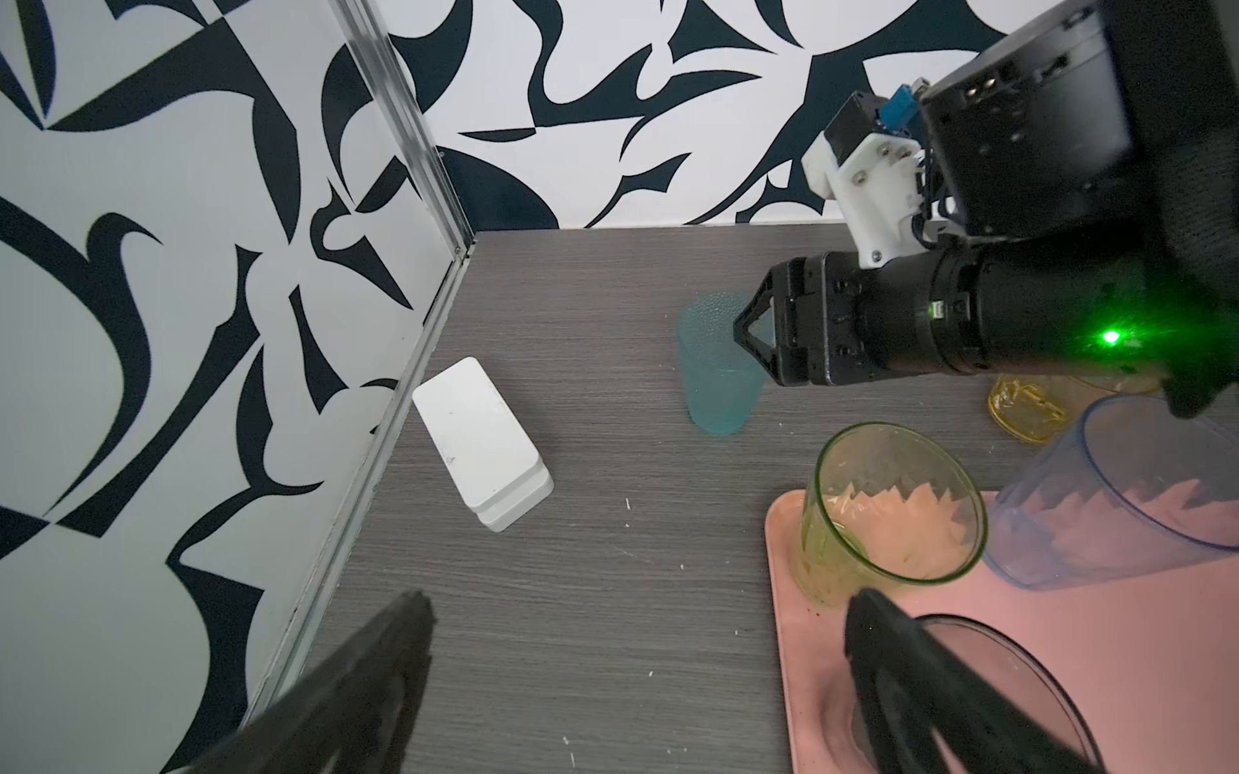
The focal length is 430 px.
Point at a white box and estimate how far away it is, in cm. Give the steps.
Pixel: (483, 455)
Endpoints: (438, 374), (524, 514)
Apparent span = sqrt((524 - 438)^2 + (514 - 374)^2) = 164 px
Actual span: about 15.0 cm
Distance from the camera = focal length * actual span / apparent span = 430 * 15.0 / 164 = 39.3 cm
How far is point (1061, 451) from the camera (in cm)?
25.4
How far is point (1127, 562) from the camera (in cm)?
24.1
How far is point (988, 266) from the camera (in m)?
0.175
